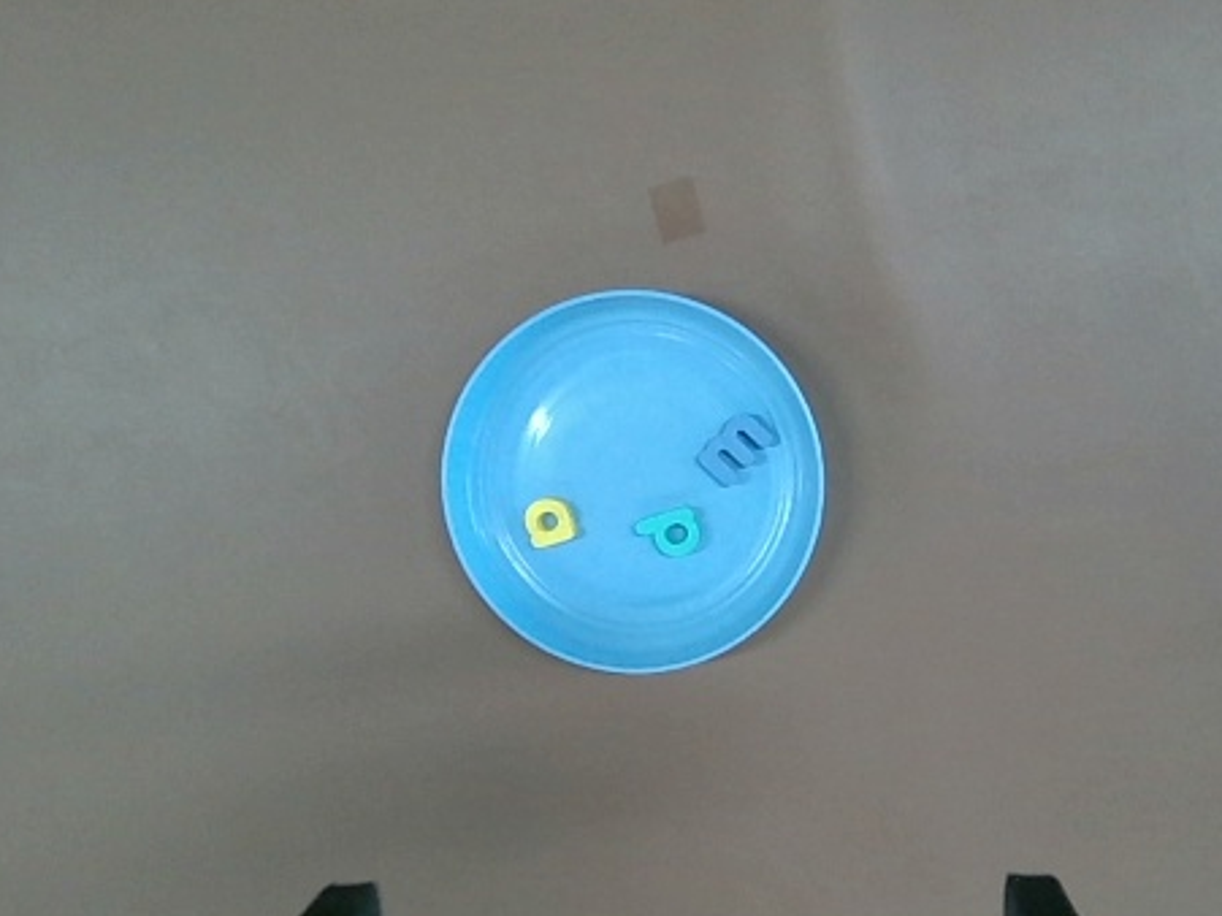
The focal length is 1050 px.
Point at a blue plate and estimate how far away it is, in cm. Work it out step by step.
Position in the image: (632, 448)
Opposite edges: (443, 482), (822, 482)
Span in pixels = 822 − 443 = 379 px
Physical span ≈ 19.7 cm
Depth = focal length × physical span / span in pixels = 1050 × 19.7 / 379 = 54.6 cm
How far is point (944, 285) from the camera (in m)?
0.548
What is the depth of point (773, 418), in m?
0.552
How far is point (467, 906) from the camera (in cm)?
59.7
